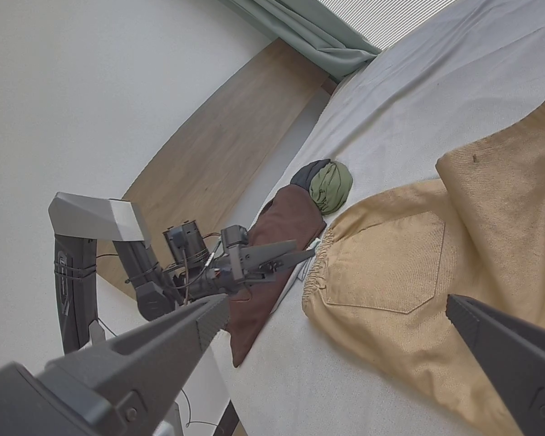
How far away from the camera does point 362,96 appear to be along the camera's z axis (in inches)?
28.56

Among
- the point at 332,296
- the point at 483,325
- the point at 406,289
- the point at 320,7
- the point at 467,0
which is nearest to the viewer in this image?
the point at 483,325

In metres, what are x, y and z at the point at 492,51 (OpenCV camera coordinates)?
(0.390, -0.301, 0.235)

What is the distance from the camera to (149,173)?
92.3 cm

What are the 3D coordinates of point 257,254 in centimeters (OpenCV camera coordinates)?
(-2.2, 4.9, 33.1)

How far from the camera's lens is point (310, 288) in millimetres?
336

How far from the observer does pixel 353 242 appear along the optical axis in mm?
304

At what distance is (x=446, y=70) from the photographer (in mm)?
346

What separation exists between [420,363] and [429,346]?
15 mm

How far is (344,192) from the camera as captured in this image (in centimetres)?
46.3

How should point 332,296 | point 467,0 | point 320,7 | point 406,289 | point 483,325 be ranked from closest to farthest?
point 483,325, point 406,289, point 332,296, point 467,0, point 320,7

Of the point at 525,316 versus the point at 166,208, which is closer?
the point at 525,316

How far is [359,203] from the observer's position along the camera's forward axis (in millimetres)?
336

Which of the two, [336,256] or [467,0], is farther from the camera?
[467,0]

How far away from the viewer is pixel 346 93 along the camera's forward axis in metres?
0.961

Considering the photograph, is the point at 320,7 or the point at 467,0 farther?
the point at 320,7

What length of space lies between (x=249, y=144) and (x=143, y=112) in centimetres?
50.0

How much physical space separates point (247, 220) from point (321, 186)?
571mm

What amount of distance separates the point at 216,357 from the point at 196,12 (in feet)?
5.223

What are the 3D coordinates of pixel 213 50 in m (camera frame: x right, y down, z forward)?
(-0.358, -0.857, 1.073)

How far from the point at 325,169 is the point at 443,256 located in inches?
15.46

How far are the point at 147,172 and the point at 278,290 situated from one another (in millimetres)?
752

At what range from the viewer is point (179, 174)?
0.956 metres
